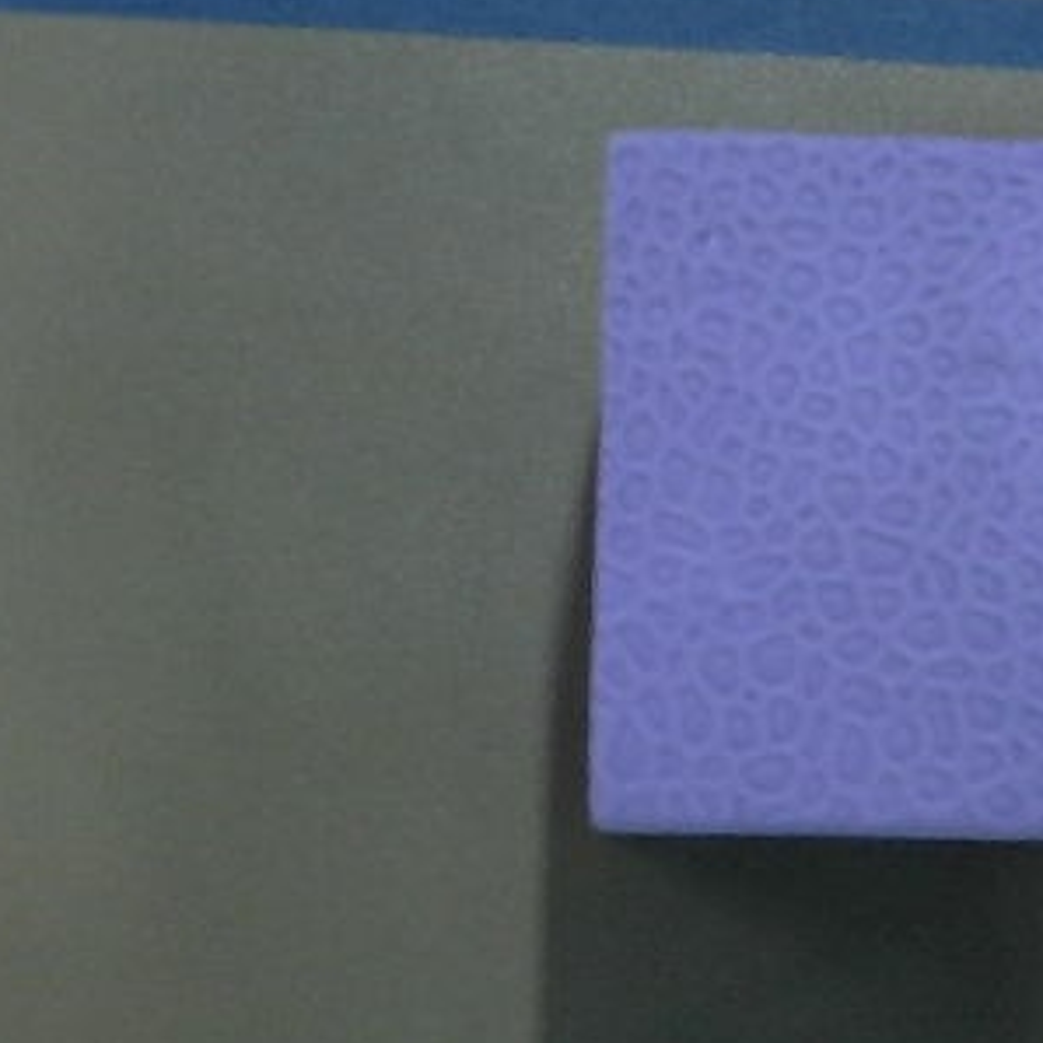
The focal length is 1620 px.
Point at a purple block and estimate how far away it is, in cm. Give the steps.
Pixel: (950, 495)
Edge pixels: (950, 833), (962, 140)
Size in pixels = sqrt((962 - 950)^2 + (833 - 140)^2) = 693 px
Physical size: about 6.1 cm
Depth = focal length * physical size / size in pixels = 1620 * 6.1 / 693 = 14.3 cm
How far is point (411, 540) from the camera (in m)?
0.198
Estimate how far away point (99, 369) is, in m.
0.200
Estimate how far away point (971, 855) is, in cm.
19.4
